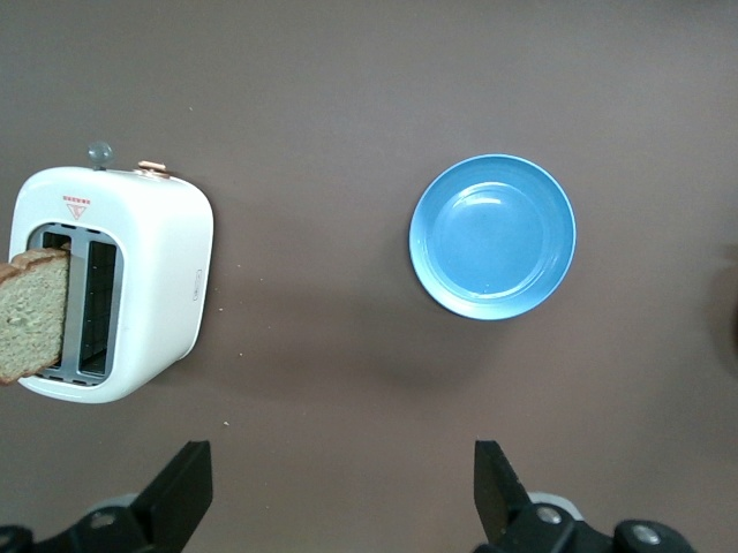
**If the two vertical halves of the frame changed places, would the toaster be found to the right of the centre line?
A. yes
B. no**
A.

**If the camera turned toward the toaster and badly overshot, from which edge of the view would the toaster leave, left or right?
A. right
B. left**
A.

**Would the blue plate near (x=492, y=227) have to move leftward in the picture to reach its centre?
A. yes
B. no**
A.

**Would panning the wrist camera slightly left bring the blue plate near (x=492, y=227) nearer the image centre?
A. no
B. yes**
A.

